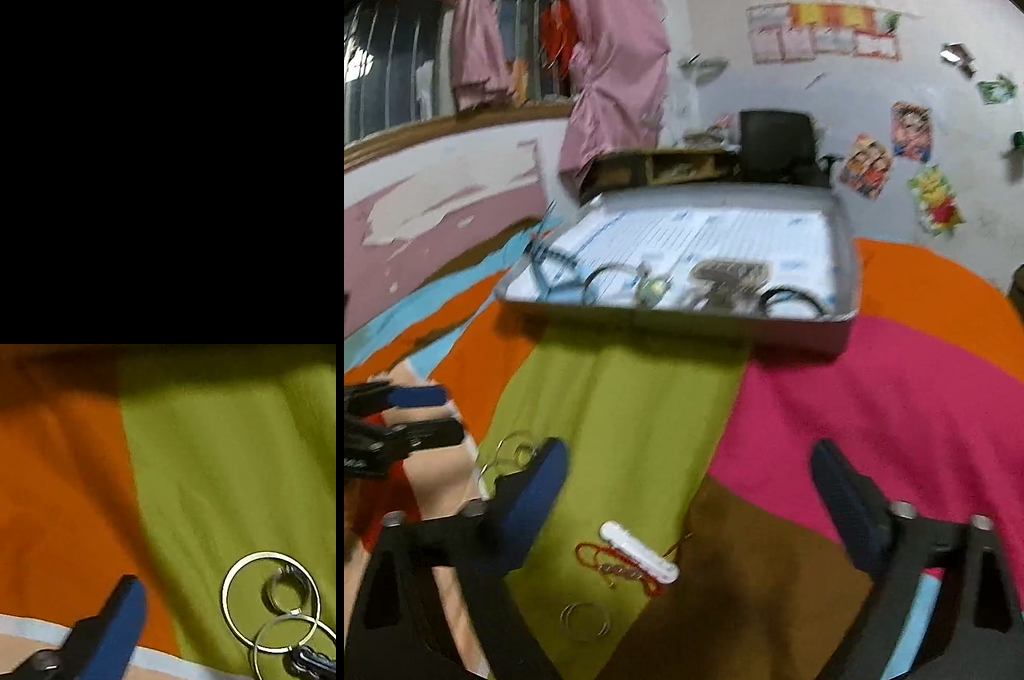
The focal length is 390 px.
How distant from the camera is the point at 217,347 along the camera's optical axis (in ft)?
0.625

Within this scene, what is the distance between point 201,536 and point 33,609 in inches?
2.97

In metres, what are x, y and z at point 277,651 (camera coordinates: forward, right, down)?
(0.147, 0.042, 0.057)

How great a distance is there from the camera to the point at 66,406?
0.180m

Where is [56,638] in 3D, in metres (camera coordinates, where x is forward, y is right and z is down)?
(0.134, -0.042, 0.046)

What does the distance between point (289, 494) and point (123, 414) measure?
3.40 inches

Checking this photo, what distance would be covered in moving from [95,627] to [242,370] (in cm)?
15.0

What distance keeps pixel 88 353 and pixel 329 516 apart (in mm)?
144

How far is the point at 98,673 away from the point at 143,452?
11.3 cm

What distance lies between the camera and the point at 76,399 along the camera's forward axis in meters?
0.182

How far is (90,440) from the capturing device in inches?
6.93

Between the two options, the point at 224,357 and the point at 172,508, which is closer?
the point at 172,508

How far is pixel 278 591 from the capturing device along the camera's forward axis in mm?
160

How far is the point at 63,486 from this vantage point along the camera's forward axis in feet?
0.552

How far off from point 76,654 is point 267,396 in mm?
155

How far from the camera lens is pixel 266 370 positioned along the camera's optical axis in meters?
0.189

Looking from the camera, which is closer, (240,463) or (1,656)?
(1,656)

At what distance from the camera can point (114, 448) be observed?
0.576 feet

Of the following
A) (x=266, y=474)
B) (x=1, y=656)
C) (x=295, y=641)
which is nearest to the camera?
(x=1, y=656)

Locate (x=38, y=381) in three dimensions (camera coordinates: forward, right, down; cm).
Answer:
(18.4, -6.7, -6.3)

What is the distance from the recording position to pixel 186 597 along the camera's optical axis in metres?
0.154

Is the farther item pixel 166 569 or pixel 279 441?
pixel 279 441

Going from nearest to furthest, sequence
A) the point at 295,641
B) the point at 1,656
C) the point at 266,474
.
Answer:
the point at 1,656 → the point at 295,641 → the point at 266,474
